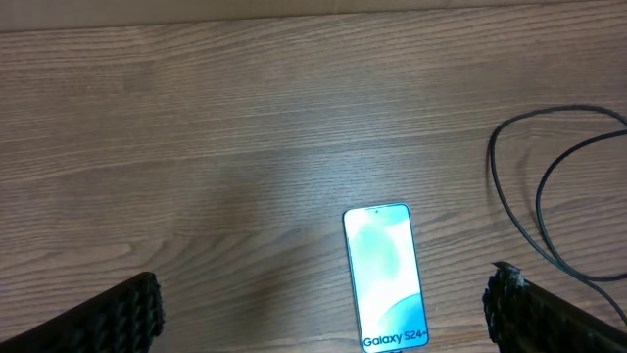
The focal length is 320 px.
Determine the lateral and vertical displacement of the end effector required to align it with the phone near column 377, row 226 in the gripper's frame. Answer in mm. You'd move 71 mm to the right and 134 mm down.
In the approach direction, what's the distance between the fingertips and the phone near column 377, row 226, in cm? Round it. About 23 cm.
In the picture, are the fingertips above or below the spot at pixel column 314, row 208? The fingertips appear below the spot at pixel column 314, row 208 in the picture.
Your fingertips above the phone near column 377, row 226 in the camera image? No.
